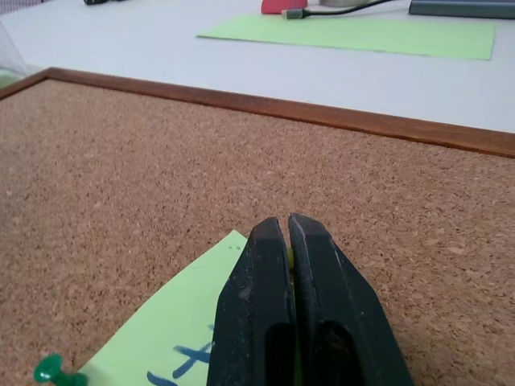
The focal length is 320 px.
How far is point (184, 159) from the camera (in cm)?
16.1
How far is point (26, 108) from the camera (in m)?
0.234
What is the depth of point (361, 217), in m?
0.121
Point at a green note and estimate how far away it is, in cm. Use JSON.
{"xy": [463, 40], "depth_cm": 27.9}
